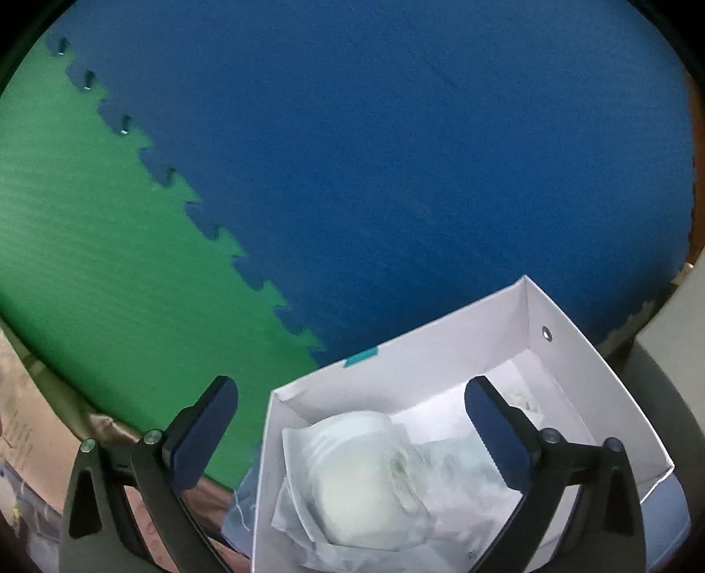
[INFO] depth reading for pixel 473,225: 9.7 inches.
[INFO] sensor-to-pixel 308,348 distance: 12.9 inches.
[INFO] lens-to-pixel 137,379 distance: 14.0 inches.
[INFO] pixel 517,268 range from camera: 10.8 inches.
